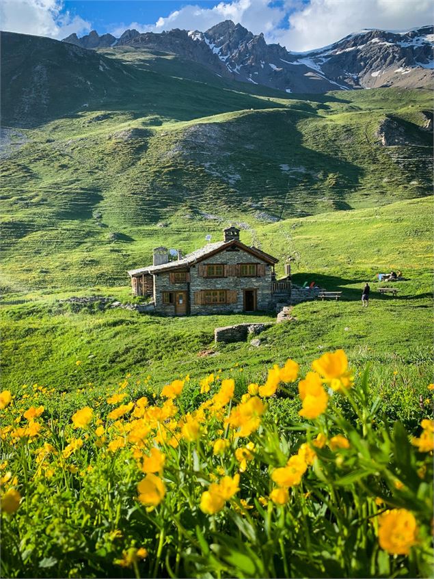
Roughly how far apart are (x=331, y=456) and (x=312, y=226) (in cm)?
6067

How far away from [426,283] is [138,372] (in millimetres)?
23603

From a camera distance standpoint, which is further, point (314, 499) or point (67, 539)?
point (314, 499)

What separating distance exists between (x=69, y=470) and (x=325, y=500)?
1994 millimetres

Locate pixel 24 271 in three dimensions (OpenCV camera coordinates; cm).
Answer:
(-2171, -201, 4609)

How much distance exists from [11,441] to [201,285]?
2678cm

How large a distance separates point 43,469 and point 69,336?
2310cm

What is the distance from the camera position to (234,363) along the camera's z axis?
17.6 metres

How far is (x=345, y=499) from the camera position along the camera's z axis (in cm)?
188

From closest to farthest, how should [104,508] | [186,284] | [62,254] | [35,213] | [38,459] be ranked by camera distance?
[104,508]
[38,459]
[186,284]
[62,254]
[35,213]

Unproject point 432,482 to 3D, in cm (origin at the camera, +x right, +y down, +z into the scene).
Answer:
(74, 67, 141)

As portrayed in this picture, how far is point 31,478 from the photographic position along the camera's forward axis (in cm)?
318

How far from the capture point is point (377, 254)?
44.9 m

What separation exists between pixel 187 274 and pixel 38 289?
17675 millimetres

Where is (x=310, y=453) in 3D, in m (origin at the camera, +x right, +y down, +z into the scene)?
(0.41, 0.72, 1.78)

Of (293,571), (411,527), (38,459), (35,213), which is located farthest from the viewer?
(35,213)

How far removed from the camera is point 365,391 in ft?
6.74

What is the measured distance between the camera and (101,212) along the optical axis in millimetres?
71688

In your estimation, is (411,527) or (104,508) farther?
(104,508)

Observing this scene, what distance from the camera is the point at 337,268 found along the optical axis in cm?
3953

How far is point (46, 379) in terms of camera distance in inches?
755

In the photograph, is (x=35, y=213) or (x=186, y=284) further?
(x=35, y=213)

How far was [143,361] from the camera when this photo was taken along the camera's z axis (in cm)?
2056
